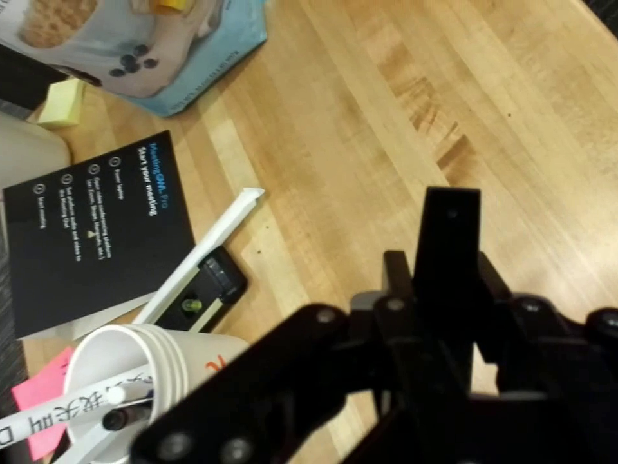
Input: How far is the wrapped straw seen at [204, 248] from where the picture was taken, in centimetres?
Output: Looks like 39.1 centimetres.
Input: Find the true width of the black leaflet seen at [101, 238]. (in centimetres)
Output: Around 17.1 centimetres, I'd say.
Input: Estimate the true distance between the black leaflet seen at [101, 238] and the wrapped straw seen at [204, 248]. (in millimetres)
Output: 116 millimetres
